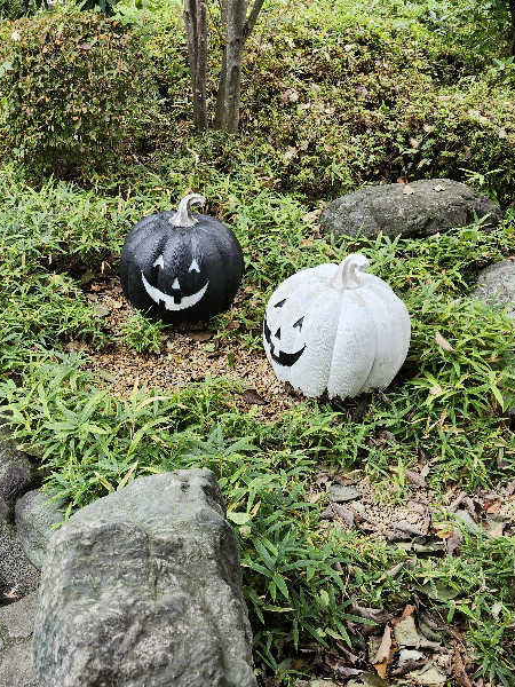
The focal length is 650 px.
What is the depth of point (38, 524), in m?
2.861
